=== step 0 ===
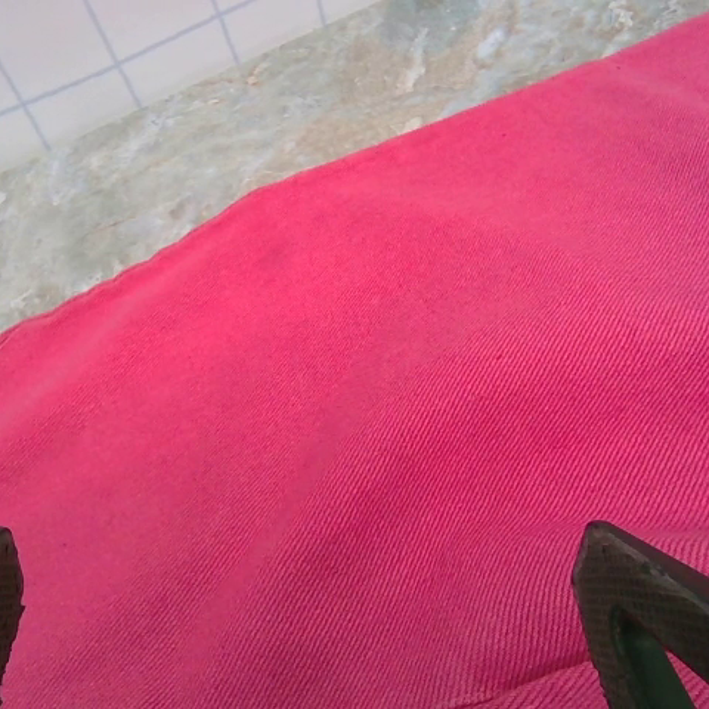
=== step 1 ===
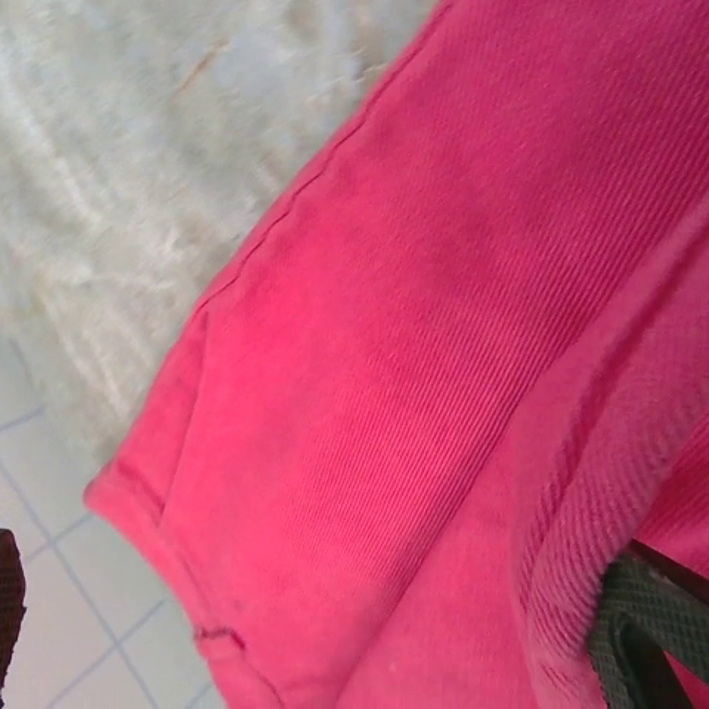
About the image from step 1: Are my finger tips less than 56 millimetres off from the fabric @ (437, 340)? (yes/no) No.
